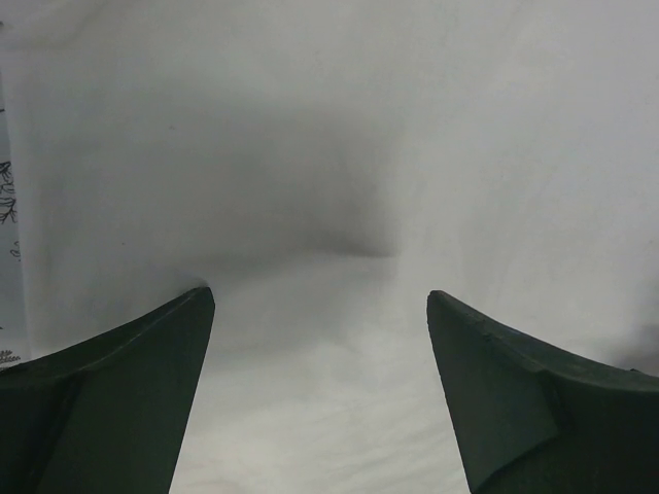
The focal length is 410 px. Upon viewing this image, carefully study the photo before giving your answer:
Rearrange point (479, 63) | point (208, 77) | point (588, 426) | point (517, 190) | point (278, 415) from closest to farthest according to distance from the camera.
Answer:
point (588, 426), point (208, 77), point (479, 63), point (517, 190), point (278, 415)

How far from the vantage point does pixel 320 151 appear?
0.136 m

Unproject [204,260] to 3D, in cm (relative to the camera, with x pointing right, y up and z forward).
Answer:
(-4.1, -0.4, 14.3)

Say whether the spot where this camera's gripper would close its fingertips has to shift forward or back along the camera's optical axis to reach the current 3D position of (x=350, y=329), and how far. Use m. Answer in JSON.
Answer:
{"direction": "forward", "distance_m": 0.036}

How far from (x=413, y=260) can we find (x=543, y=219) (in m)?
0.070

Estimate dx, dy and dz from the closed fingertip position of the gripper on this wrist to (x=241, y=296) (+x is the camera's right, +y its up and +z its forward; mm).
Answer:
(-29, 0, 6)

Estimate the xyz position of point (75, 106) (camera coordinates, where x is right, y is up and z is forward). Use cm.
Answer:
(-6.5, 3.8, 10.6)

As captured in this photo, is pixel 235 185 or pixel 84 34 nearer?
pixel 84 34

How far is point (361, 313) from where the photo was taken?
183mm

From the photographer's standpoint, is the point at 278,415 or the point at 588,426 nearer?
the point at 588,426

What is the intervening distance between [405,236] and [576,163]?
87 millimetres

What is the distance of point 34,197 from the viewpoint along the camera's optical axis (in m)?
0.114

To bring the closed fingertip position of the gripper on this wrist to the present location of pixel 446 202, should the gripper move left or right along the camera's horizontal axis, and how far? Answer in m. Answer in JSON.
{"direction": "right", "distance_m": 0.053}

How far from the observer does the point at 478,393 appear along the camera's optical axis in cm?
10.2

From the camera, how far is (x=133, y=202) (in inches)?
4.88

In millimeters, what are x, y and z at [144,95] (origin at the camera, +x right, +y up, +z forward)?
(-49, 43, 110)

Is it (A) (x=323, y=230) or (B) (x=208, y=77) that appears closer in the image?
(B) (x=208, y=77)

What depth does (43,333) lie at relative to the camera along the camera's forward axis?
0.448ft

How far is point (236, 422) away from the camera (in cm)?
19.3

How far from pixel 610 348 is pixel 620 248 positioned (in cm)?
10.0

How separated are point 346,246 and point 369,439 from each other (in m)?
0.141

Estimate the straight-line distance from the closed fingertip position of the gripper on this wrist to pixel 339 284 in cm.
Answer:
2.2

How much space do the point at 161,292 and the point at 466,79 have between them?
0.131 m

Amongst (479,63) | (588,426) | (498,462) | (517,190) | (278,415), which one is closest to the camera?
(588,426)

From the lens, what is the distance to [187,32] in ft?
0.348

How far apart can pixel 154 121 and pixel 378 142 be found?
73mm

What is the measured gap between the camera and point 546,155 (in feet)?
0.559
